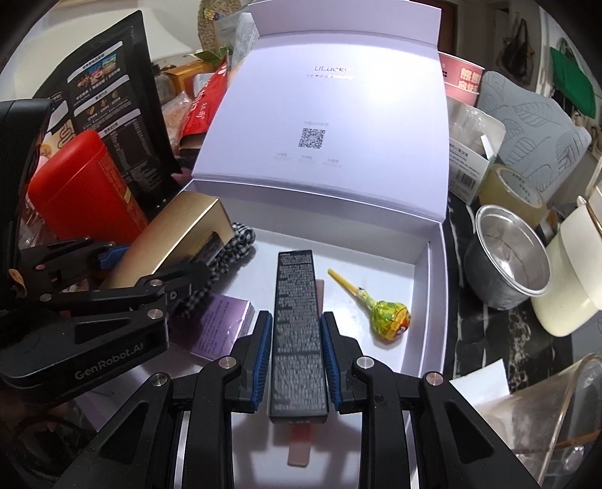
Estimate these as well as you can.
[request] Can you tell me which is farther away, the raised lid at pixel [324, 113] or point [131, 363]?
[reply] raised lid at pixel [324, 113]
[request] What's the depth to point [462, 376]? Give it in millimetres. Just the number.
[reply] 125
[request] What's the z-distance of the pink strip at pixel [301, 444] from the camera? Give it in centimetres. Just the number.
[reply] 10.6
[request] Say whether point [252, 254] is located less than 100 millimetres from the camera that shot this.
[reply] no
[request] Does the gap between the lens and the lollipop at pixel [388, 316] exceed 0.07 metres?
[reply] yes
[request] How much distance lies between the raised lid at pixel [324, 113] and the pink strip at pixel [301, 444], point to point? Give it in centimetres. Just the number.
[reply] 24.1
